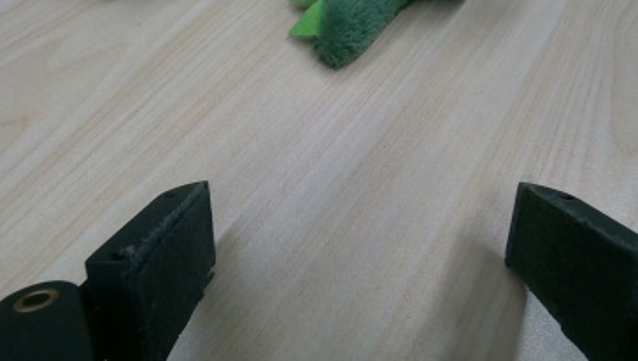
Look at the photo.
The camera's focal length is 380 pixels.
Query: Which object, point (x=300, y=116) or point (x=79, y=274), has more distance to the camera? Tell me briefly.
Result: The more distant is point (x=300, y=116).
Query: Ranking point (x=363, y=344) and point (x=132, y=193) by distance from the camera, which comes out farther? Tell me briefly.
Result: point (x=132, y=193)
Query: Measure how far the bare table at pixel (x=325, y=172) and point (x=242, y=156) are from each other. Tell me briefly.
Result: It comes to 2.6 centimeters.
Query: How far is point (x=528, y=176) away from point (x=46, y=100)? Tell me briefly.
Result: I'd say 16.0 centimeters.
Query: Looking at this photo, what's the depth of the bare table at pixel (x=325, y=172)? Tell me briefly.
Result: Approximately 11.6 centimeters.
Query: Length of the straight line joining point (x=300, y=116) and point (x=79, y=274)? Tell me briefly.
Result: It's about 7.8 centimeters.
Query: From where this photo was taken, how far away is point (x=242, y=156)? Tell me briefly.
Result: Its depth is about 11.9 centimeters.
